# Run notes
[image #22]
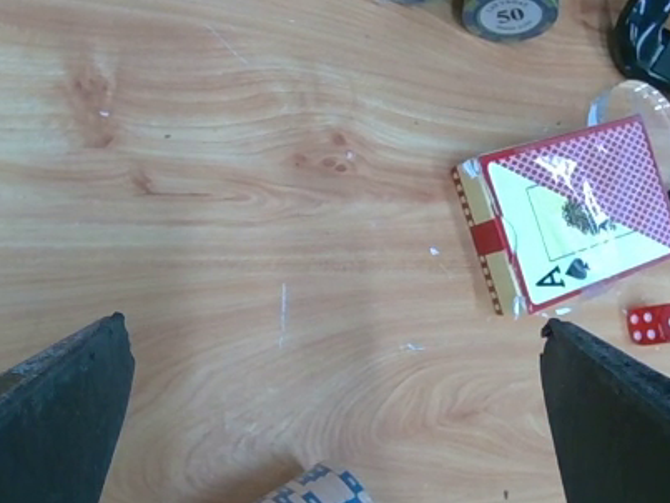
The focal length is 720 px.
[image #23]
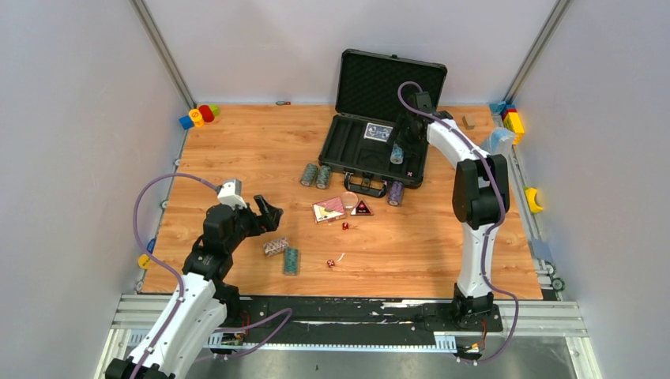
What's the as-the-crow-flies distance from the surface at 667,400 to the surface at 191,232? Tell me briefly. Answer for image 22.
roughly 17.8 cm

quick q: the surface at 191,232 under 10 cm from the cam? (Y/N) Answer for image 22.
N.

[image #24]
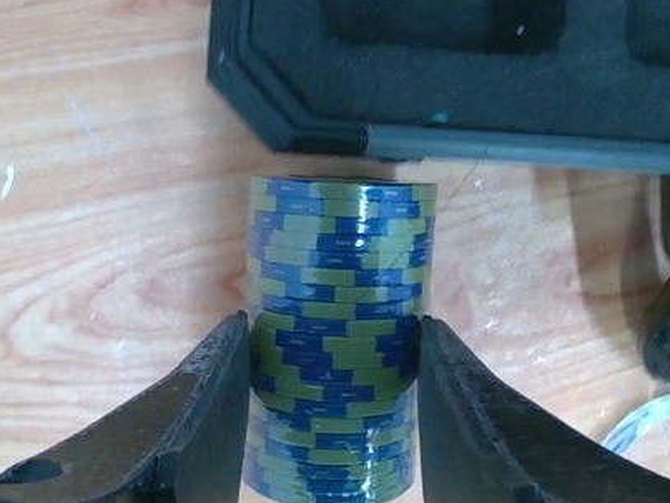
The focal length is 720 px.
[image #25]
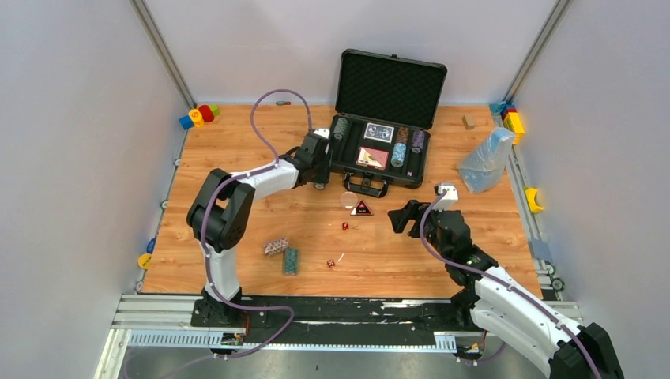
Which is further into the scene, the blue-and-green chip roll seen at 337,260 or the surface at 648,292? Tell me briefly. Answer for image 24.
The surface at 648,292 is further away.

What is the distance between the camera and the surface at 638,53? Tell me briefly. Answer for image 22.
34.3 cm from the camera.

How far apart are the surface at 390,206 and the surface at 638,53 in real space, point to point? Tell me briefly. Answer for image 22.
About 15.8 cm apart.

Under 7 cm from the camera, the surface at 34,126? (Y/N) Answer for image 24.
N.

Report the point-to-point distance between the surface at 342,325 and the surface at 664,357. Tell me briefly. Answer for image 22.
Straight line: 16.9 cm.

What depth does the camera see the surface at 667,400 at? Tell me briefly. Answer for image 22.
9.9 cm, roughly.

